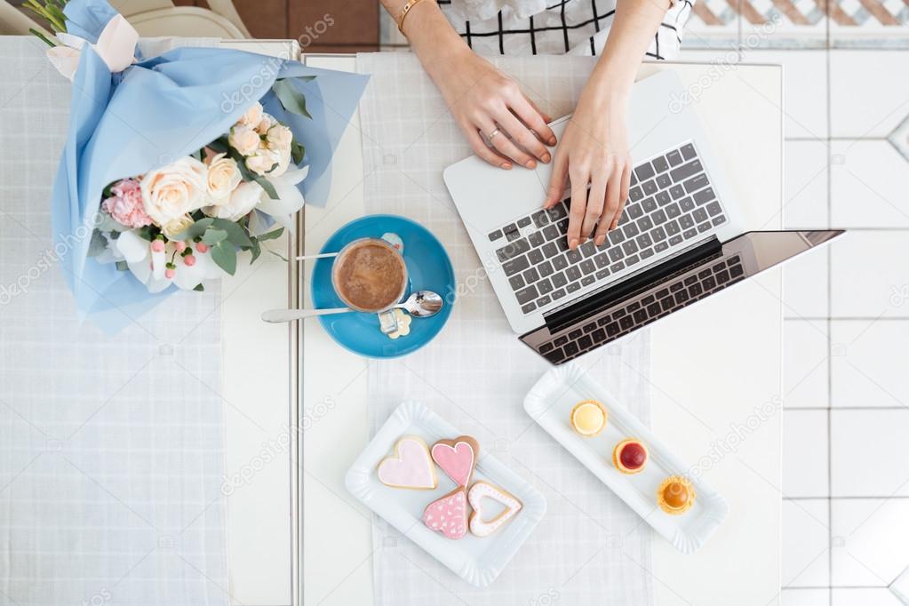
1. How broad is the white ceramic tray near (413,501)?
13.6 cm, roughly.
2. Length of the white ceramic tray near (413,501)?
My estimate is 21.0 cm.
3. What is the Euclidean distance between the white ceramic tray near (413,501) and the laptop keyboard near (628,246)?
That's roughly 38.5 cm.
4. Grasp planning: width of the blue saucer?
I'd say 16.6 cm.
